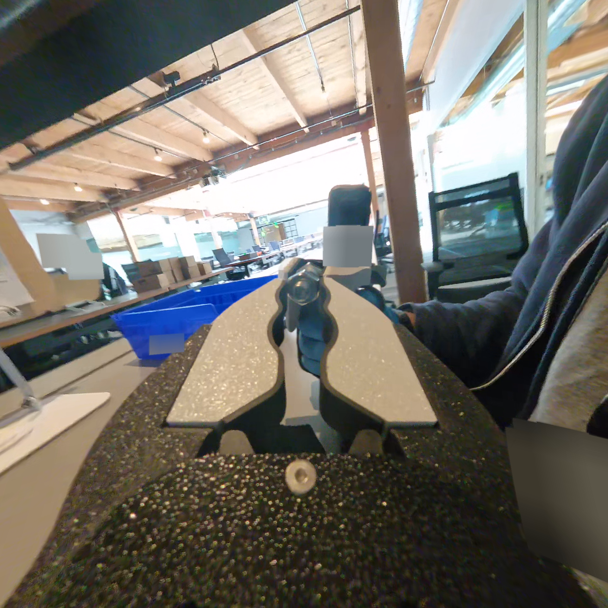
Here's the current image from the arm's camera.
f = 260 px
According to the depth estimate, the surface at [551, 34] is 2.75 meters from the camera.
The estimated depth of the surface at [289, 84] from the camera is 4.29 meters.
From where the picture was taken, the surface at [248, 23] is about 1.74 meters away.
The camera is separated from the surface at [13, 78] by 2.24 meters.
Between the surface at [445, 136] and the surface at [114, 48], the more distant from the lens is the surface at [445, 136].
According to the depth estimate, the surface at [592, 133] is 0.21 meters from the camera.
